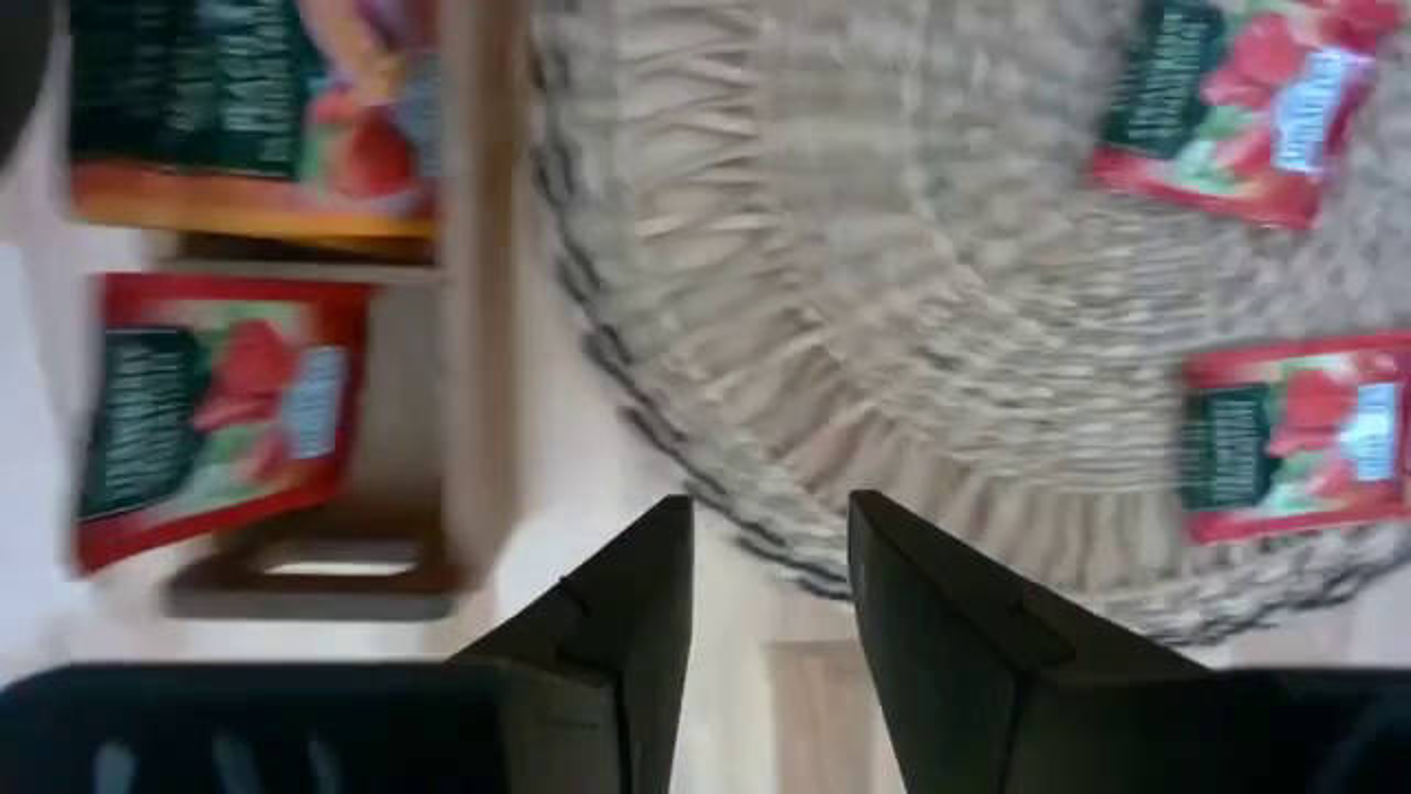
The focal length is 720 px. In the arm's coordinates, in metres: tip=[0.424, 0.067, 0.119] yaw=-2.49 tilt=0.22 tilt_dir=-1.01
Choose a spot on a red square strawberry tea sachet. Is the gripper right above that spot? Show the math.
Red square strawberry tea sachet: pixel (1295, 466)
Spot straight below the gripper: (735, 418)
Offset right in the image ≈ 0.194 m
Offset up in the image ≈ -0.019 m
Image right, in the arm's axes = (cos(yaw), sin(yaw)) = (cos(-2.49), sin(-2.49)) = (-0.795, -0.606)
Image up, in the arm's axes = (-sin(yaw), cos(yaw)) = (0.606, -0.795)
Move = offset right · image right + offset up · image up = 0.194 · (-0.795, -0.606) + (-0.019) · (0.606, -0.795) = (-0.166, -0.102) m
Goal = tip + move = (0.424, 0.067) + (-0.166, -0.102) = (0.258, -0.035) m
Distance to move = √((-0.166)² + (-0.102)²) = 0.195 m
Lined up (within 0.02 m)? 0.195 ≥ 0.02, so no
